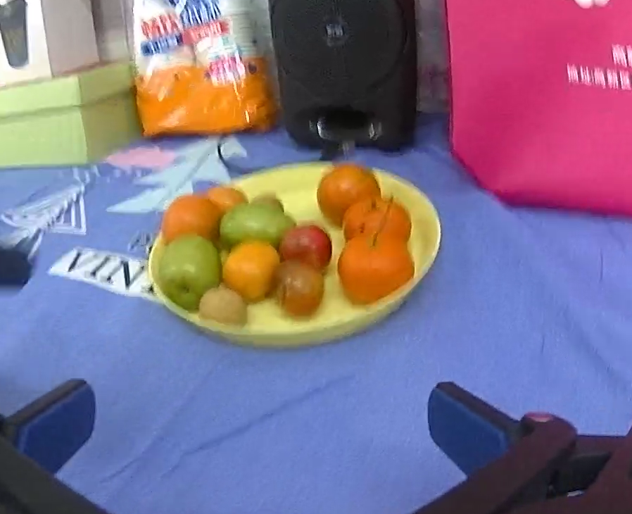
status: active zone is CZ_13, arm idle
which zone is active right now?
zone CZ_13
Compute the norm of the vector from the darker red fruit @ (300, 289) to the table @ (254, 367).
5.2cm
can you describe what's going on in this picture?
a shallow yellow dish full of mixed fruit sits on a blue printed cloth. behind it there's a green box, a colourful plastic packet, a black speaker and a pink bag. dark gripper parts poke in at the bottom corners.
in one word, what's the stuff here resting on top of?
tablecloth
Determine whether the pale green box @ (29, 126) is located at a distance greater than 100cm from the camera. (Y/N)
N
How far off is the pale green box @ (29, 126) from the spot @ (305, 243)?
39.8cm
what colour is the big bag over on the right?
it's a bright pink.
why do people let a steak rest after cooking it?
resting lets the juices settle back into the meat so it stays moist when you cut it.
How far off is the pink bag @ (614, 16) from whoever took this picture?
33.4cm
